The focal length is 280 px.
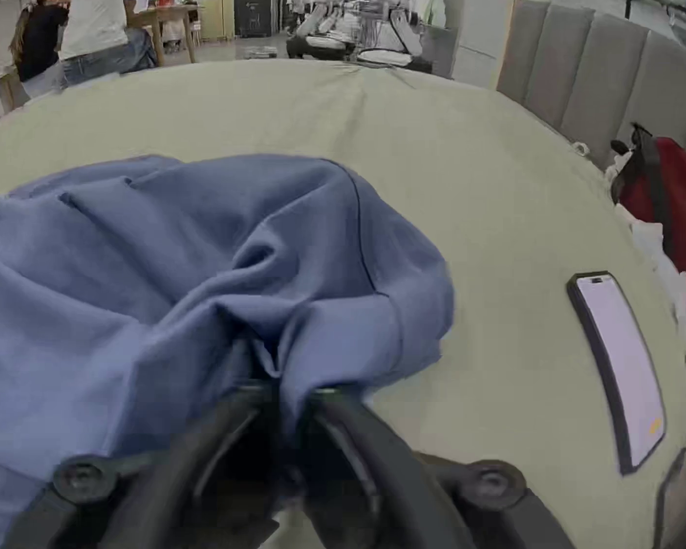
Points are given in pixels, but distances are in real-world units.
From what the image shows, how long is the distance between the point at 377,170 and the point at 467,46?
2.84 m

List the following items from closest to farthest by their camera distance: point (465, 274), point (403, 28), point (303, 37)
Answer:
point (465, 274) → point (403, 28) → point (303, 37)

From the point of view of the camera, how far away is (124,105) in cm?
31.9

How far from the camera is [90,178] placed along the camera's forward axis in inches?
5.59

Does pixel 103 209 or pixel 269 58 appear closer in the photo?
pixel 103 209

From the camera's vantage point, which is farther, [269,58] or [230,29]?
[230,29]

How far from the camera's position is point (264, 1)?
3963 millimetres

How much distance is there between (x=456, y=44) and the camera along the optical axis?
1.91 meters

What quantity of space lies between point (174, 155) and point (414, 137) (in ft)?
0.87

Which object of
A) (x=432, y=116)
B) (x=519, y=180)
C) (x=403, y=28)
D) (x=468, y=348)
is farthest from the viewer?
(x=403, y=28)

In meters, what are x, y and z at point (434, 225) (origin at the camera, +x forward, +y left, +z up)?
(0.195, -0.067, 0.034)

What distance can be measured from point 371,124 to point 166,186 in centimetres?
26.2

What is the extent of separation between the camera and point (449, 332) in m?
0.14

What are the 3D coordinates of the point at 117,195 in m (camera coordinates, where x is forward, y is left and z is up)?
(0.113, 0.121, 0.041)

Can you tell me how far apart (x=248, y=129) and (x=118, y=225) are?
0.20 m

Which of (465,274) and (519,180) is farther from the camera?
(519,180)

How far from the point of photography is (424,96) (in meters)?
0.45

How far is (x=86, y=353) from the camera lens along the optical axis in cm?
8.4

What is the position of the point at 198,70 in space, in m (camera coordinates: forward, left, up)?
(0.490, 0.339, 0.501)

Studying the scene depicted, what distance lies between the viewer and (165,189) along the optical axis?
0.406 ft

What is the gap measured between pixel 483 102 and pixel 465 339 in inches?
25.04

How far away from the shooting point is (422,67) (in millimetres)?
1982
